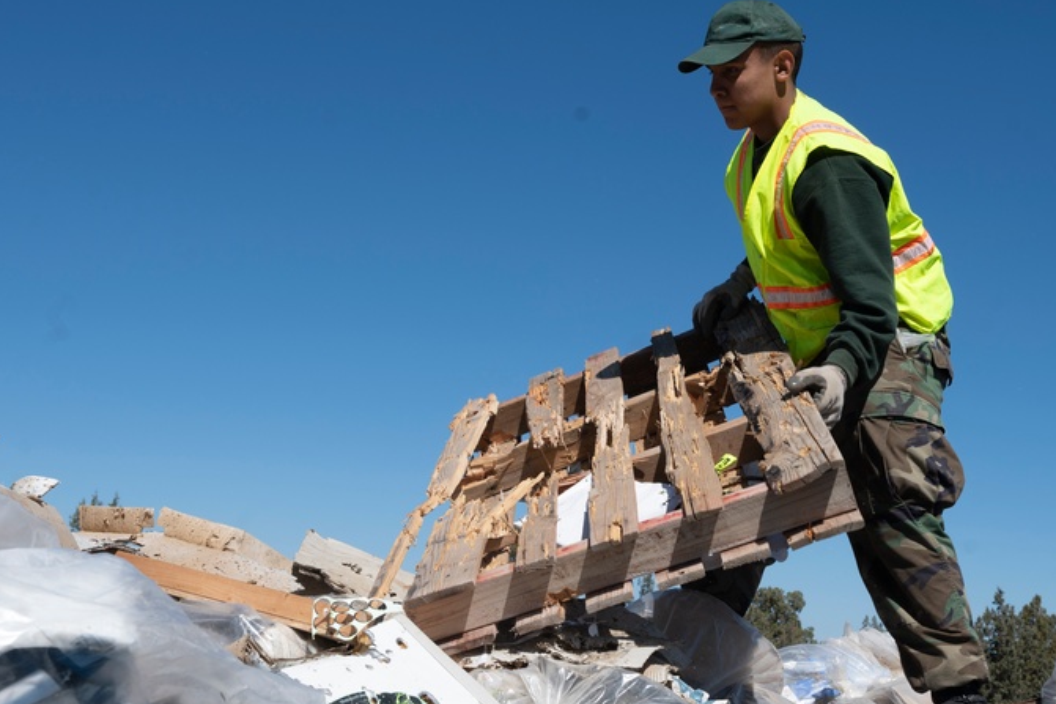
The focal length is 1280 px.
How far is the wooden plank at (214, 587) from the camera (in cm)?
243.9
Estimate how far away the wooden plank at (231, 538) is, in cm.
319.0
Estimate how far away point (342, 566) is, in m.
3.11
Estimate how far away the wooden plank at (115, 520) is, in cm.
324.4
